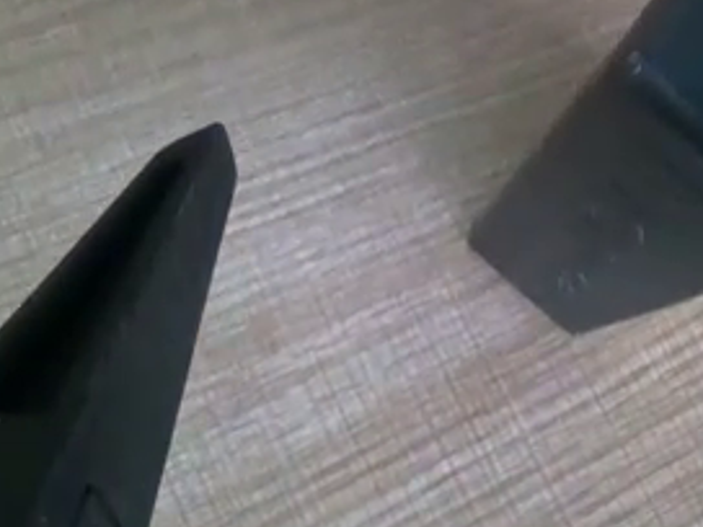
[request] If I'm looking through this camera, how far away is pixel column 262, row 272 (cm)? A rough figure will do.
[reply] Close to 19 centimetres.
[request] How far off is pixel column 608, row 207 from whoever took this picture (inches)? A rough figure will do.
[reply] Around 5 inches.
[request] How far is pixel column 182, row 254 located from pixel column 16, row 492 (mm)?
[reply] Estimated: 39 millimetres.
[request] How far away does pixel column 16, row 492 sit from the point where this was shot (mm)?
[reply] Roughly 74 millimetres from the viewpoint.
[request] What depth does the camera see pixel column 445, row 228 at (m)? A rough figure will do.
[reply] Maybe 0.19 metres.
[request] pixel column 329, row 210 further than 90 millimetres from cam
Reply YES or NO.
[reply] YES
